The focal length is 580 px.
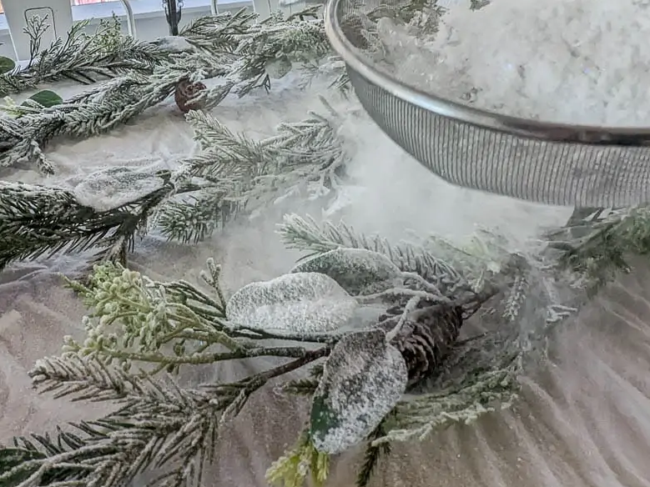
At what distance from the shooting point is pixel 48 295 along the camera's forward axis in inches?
21.7

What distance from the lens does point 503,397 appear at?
1.49ft

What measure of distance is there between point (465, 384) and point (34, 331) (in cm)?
37

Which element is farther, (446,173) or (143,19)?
(143,19)

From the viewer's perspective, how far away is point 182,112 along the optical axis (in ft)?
2.80

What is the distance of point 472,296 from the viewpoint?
50cm

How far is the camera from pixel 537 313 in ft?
1.67

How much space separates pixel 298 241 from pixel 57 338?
23 centimetres

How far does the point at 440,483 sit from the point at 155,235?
38cm

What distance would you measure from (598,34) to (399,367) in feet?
1.25

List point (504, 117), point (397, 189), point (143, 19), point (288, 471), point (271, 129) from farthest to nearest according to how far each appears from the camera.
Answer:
point (143, 19)
point (271, 129)
point (397, 189)
point (504, 117)
point (288, 471)

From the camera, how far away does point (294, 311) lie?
0.42 m

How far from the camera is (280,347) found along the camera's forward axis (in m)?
0.48

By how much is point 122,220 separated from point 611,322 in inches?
19.3

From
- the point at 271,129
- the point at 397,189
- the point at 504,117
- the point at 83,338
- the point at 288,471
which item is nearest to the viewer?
the point at 288,471

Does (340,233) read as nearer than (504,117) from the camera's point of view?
No

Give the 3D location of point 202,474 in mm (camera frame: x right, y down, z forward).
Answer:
(-85, 159, 410)

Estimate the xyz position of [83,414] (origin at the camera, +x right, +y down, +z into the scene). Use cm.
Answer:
(-18, 13, 44)

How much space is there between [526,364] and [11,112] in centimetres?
70

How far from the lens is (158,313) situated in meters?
0.42

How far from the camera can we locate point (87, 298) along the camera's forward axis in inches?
16.9

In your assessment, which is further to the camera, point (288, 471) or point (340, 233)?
point (340, 233)

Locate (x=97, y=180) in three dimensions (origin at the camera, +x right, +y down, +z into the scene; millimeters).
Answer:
(-251, -70, 631)
